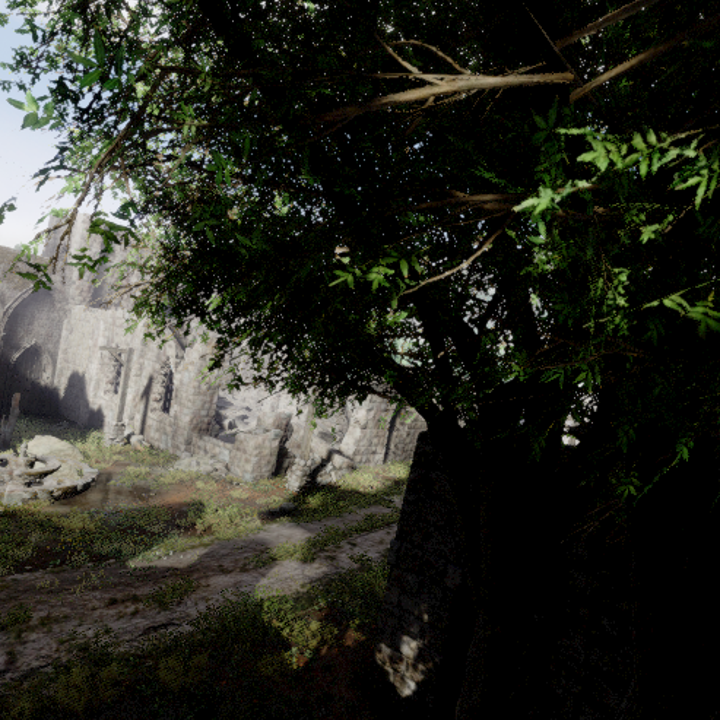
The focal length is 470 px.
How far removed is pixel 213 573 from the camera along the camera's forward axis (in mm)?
10952

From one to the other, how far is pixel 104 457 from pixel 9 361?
14.4m

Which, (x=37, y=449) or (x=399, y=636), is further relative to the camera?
(x=37, y=449)

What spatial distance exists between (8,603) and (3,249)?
26.1 meters

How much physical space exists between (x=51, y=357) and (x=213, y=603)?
90.6 feet

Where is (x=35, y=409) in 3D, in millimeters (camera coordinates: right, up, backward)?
(-20955, -3272, -30576)

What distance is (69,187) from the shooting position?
4.41 feet

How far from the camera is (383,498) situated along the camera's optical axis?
63.0 ft

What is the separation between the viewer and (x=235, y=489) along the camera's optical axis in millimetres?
16945

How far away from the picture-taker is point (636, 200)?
1319 mm

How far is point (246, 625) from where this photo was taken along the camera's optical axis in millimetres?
9177

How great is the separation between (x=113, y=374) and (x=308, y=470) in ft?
51.6

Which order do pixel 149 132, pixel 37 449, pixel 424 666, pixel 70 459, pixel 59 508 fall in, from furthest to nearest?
1. pixel 37 449
2. pixel 70 459
3. pixel 59 508
4. pixel 424 666
5. pixel 149 132

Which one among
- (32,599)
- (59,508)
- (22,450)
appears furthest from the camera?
(22,450)

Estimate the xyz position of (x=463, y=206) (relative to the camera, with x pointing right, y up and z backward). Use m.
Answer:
(0.33, 0.48, -1.49)

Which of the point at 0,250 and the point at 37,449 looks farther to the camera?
the point at 0,250

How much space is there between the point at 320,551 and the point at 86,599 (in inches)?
231

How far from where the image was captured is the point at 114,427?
22337mm

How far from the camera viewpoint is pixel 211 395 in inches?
877

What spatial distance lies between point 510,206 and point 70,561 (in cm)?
1269

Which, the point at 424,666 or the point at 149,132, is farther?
the point at 424,666

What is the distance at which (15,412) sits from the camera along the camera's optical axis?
1887 cm

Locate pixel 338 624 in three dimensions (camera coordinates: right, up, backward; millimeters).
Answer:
(-464, -5688, -9779)
